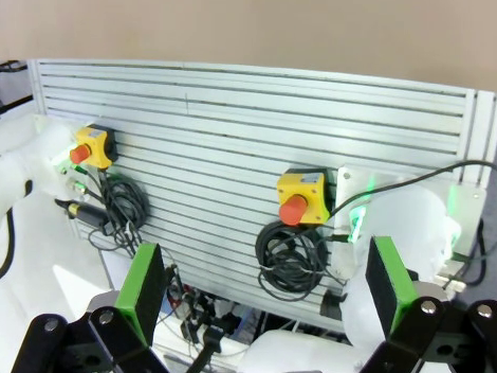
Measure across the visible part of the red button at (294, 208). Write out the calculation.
Real span ≈ 4.7 cm
Edges: (283, 221), (304, 199)
Apparent span = √((304 - 283)² + (221 - 199)²) = 30 px
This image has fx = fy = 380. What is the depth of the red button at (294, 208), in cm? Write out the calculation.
Distance = focal length × real span / apparent span = 380 × 4.7 / 30 = 59.5 cm
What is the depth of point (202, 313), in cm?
86.3
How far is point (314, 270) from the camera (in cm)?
69.2
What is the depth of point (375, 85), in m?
0.540
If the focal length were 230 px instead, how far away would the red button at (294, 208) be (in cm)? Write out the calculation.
Distance = focal length × real span / apparent span = 230 × 4.7 / 30 = 36.0 cm
